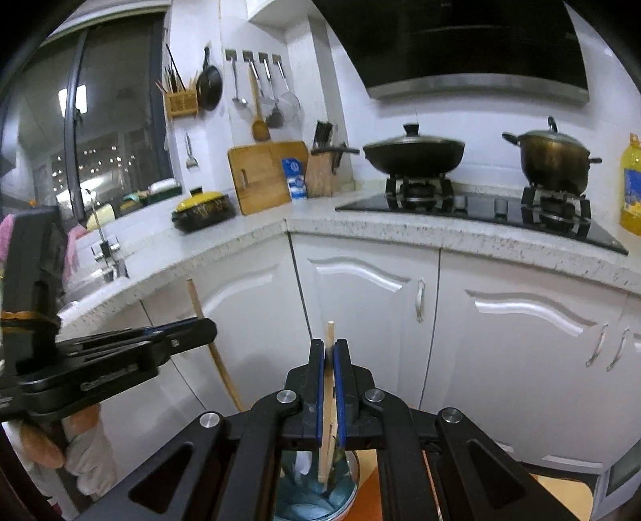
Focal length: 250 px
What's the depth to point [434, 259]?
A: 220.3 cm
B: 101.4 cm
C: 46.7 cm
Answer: C
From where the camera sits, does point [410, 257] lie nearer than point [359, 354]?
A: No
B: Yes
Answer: B
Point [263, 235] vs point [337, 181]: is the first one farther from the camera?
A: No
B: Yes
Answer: A
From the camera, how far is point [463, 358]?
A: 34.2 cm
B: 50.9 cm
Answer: B
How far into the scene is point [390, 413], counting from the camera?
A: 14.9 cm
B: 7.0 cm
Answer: B
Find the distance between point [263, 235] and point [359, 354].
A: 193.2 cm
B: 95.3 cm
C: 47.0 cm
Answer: C
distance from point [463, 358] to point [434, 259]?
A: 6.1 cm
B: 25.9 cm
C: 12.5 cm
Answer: B
